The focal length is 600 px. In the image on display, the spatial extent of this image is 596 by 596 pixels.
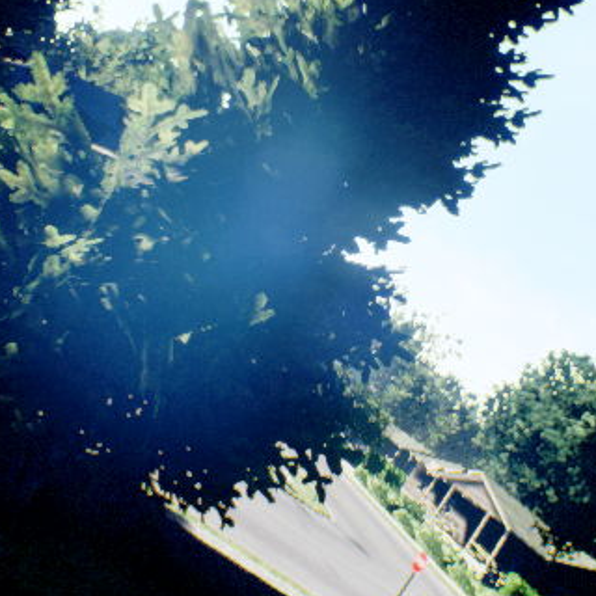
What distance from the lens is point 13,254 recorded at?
7.34 meters

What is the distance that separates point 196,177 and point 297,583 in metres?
10.7

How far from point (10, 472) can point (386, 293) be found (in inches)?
224

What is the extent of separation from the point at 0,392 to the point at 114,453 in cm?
232

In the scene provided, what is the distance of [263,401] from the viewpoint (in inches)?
358

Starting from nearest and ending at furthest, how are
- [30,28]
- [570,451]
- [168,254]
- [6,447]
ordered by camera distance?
[168,254] → [6,447] → [30,28] → [570,451]

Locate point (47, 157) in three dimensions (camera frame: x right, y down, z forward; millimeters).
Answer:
(-2900, -1670, 6995)

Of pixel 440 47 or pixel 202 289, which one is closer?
pixel 202 289

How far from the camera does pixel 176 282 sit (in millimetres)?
7167

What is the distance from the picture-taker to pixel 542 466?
3467 cm

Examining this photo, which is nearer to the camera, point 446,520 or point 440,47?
point 440,47

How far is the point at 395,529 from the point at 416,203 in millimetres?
33767

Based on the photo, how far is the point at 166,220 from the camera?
7.35 m

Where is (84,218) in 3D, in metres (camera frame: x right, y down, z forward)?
(-2.45, -0.95, 7.00)

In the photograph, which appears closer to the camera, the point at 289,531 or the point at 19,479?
the point at 19,479

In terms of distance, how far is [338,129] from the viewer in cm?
723

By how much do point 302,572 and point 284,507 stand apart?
17.2 feet

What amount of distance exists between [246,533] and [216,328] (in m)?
10.7

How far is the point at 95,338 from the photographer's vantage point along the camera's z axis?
7.34 meters

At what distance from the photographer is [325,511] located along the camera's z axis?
2603 centimetres

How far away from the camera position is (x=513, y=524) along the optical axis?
46.0 meters

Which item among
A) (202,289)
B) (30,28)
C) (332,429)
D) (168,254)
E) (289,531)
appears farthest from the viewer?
(30,28)

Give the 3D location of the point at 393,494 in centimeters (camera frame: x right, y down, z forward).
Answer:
(712, 1402, 4503)
